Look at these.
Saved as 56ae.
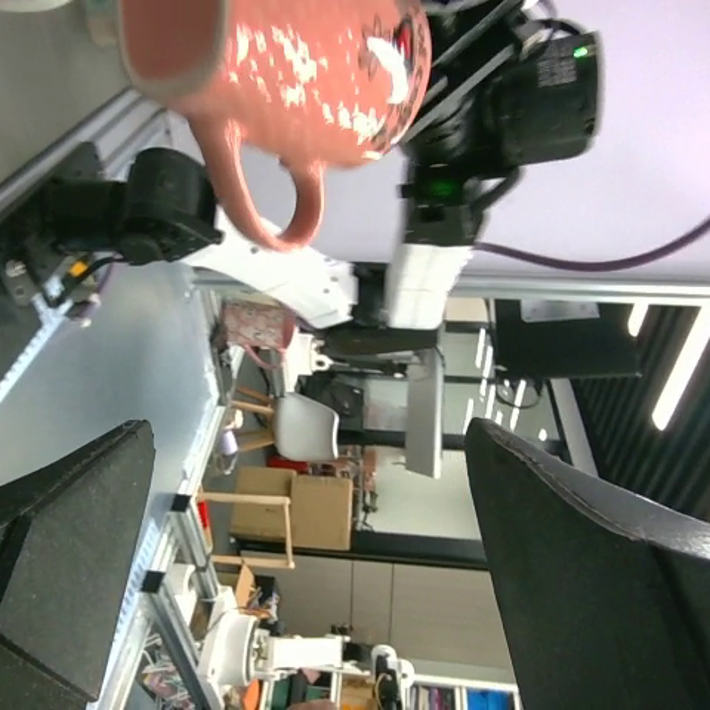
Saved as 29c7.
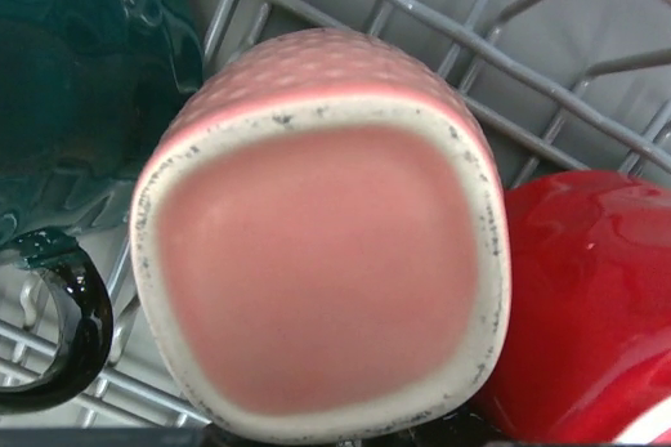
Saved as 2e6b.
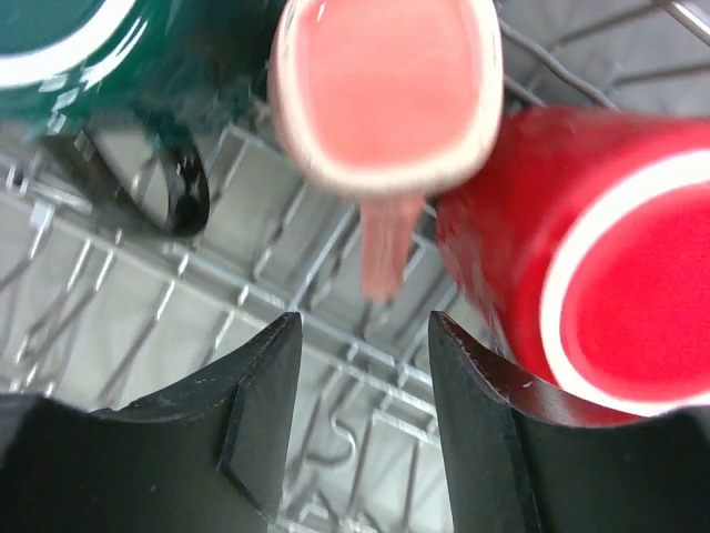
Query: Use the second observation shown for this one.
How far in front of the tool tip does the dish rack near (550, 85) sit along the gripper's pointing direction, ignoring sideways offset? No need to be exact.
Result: 47 mm
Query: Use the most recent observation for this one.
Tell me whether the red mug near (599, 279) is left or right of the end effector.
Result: right
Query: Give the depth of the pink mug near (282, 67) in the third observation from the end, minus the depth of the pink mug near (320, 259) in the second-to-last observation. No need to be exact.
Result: 84 mm
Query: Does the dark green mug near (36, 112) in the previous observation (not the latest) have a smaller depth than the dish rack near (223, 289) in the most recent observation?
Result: yep
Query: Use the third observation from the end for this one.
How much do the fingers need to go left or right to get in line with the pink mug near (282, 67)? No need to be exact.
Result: left: 8 mm
